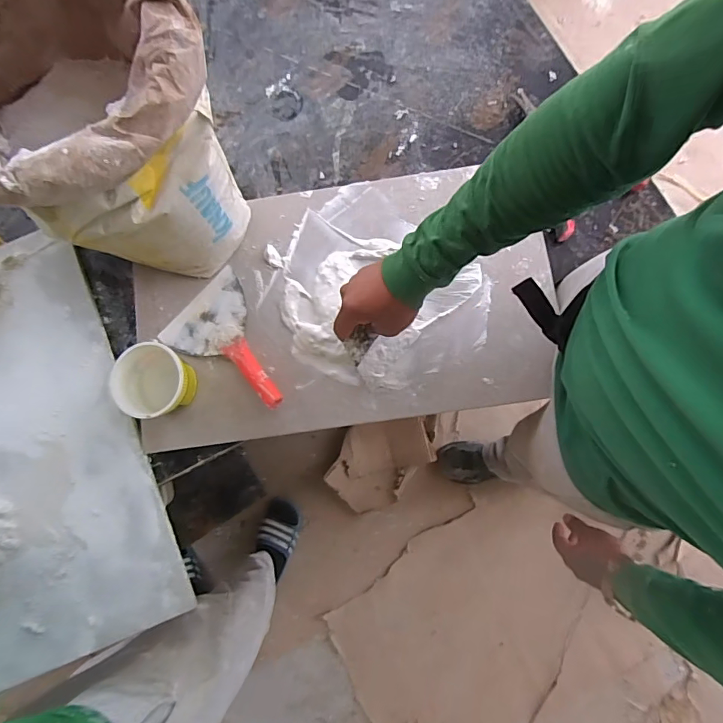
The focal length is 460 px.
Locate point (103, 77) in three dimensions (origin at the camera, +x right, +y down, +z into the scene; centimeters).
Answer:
(-34.9, -38.4, 61.8)

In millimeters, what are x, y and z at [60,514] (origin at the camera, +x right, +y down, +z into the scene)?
(-406, 206, 616)

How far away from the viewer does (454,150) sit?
2.260 ft

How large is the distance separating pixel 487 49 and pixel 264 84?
13.94 inches

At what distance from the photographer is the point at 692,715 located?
4.053ft

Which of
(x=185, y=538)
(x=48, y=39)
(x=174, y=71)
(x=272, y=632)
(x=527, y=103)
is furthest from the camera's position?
(x=272, y=632)

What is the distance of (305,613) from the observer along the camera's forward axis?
1.319 meters

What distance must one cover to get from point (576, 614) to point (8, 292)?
1.538 m

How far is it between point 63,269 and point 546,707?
160.0 centimetres

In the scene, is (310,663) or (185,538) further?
(310,663)

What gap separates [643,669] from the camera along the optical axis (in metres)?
1.278

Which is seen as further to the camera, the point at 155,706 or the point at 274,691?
the point at 274,691

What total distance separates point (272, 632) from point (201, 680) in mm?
637

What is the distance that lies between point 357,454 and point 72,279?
0.896 meters

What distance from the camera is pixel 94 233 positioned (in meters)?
0.529

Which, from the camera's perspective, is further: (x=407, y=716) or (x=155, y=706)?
(x=407, y=716)

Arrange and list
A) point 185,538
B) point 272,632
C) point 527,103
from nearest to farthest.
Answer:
point 527,103 < point 185,538 < point 272,632

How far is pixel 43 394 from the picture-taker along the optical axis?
2.120 feet

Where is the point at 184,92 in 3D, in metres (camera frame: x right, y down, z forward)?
(-0.170, -0.258, 0.438)

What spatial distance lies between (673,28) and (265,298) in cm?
51.4

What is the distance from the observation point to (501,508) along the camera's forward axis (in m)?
1.340

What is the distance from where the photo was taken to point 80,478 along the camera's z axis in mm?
624

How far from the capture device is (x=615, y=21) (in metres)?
1.496
